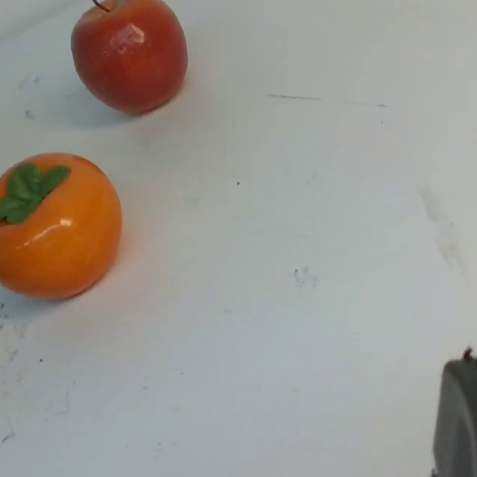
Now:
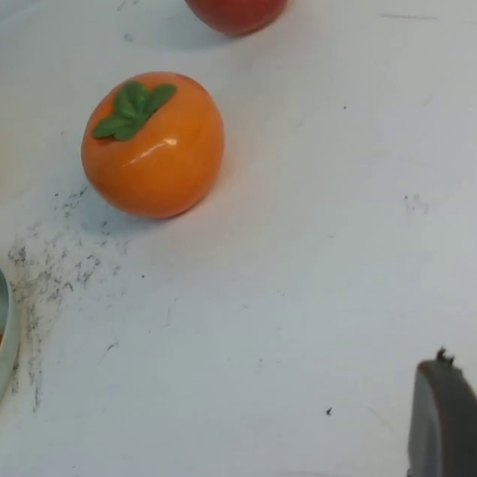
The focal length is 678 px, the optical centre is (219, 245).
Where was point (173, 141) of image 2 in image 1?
[68, 222]
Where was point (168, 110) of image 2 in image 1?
[62, 191]
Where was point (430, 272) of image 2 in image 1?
[319, 344]
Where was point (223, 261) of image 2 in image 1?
[122, 341]
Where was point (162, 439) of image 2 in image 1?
out of view
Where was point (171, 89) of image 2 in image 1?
[66, 170]
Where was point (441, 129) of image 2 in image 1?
[325, 204]
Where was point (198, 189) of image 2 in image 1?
[96, 269]
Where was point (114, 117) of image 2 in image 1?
[8, 199]
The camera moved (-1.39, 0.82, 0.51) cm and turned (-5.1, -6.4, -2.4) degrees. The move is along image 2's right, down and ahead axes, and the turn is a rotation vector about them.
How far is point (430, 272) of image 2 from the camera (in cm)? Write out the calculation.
In image 1: (319, 344)
Lens distortion: small
Corrected for the turn = (319, 344) rotated by (5.1, 6.4, 2.4) degrees = (394, 290)
Shift in x = 394 - 430 = -36 px
Pixels from centre = 394 - 219 = 175 px
Depth = (focal length × move right - pixels from centre × move ahead) / shift = (678 × (-1.39) - 175 × 0.51) / (-36) = (-942.42 - 89.25) / (-36) = -1031.67 / (-36) = 28.7 cm
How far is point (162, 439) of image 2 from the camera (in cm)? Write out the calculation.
In image 1: out of view, so can't triangulate
Depth ≈ 30.2 cm
